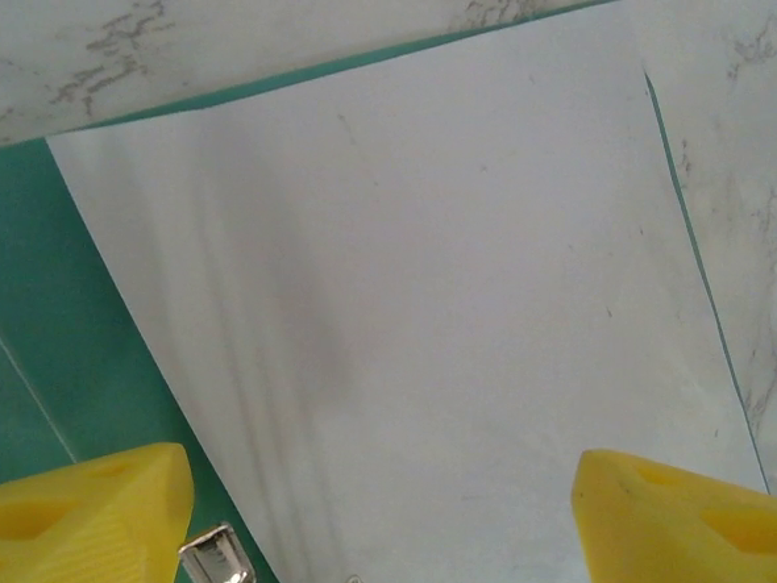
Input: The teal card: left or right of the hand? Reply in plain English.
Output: Pretty sure it's left.
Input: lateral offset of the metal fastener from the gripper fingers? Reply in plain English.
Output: From here, 0.028 metres to the left.
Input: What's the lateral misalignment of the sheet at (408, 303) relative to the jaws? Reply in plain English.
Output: That's 0.006 metres to the right.
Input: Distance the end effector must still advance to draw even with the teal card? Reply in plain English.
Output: The teal card is 0.005 metres ahead.
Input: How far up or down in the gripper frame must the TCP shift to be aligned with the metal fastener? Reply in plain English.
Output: Approximately 0.012 metres down.
